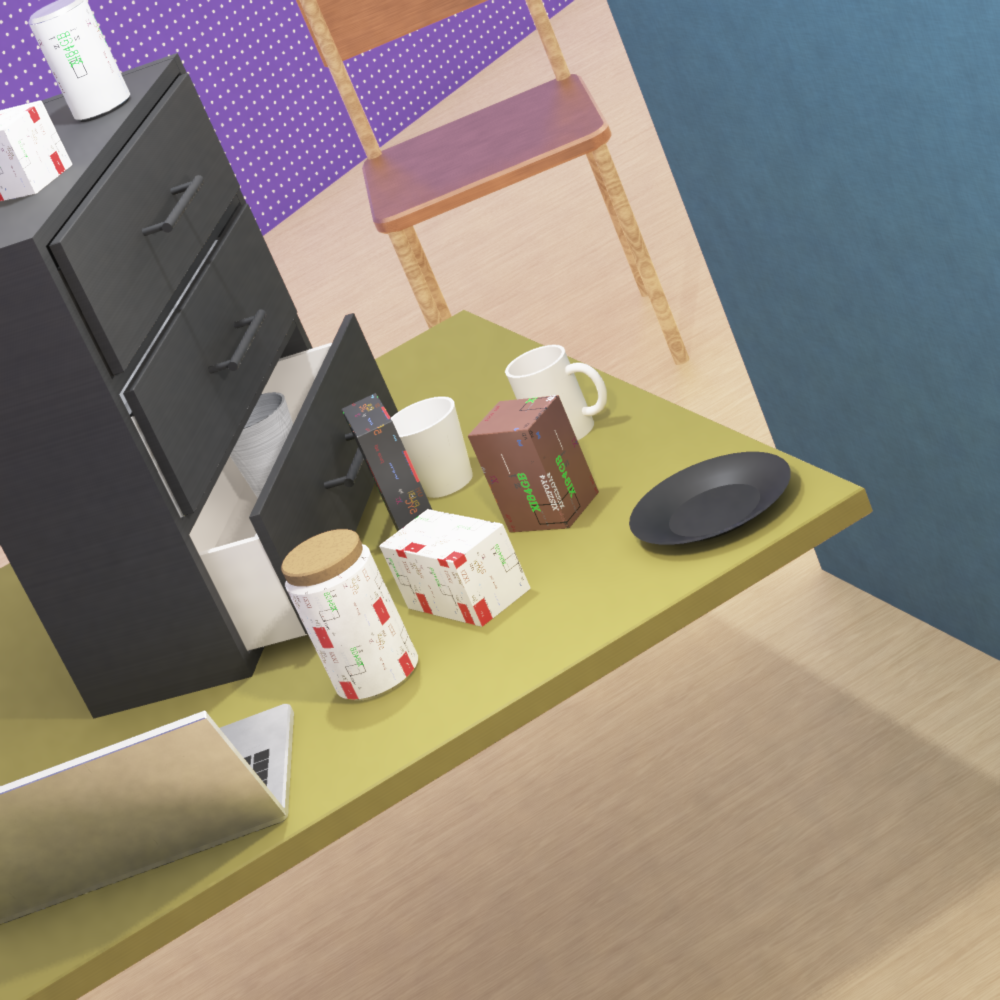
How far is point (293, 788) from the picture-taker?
233.7 cm

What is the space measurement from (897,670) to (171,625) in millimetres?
1156

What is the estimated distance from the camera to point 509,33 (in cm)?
675.3

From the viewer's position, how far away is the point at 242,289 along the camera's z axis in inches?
110.00

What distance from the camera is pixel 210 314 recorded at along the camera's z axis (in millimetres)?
2690

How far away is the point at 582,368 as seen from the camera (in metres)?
2.75

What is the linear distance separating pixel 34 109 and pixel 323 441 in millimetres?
478

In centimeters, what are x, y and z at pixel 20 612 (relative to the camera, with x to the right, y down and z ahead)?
(-56.7, 13.3, 295.6)

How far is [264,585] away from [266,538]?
0.06m

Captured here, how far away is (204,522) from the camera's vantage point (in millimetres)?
2845

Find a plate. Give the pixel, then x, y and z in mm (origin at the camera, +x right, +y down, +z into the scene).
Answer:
(710, 498), at (212, -2, 2523)

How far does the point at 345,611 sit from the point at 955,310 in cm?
87.9

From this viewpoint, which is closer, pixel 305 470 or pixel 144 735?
pixel 144 735

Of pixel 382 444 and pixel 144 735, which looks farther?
pixel 382 444

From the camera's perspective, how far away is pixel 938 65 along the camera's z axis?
260.9cm

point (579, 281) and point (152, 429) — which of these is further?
point (579, 281)

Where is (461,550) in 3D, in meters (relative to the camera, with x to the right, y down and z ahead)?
(-0.038, 0.050, 2.458)

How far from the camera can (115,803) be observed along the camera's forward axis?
2.21 meters
